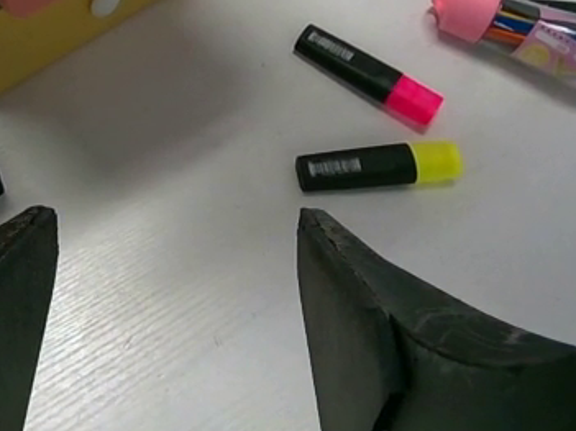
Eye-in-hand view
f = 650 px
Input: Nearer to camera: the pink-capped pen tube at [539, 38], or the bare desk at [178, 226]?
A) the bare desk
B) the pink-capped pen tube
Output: A
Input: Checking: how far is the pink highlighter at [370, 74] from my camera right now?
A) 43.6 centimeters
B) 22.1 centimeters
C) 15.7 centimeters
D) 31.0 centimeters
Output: A
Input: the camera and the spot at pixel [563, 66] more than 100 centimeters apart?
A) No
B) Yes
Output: A
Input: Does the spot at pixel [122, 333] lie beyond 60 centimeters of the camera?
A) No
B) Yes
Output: A
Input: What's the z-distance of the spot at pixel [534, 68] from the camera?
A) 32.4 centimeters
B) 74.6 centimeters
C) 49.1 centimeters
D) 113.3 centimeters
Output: C
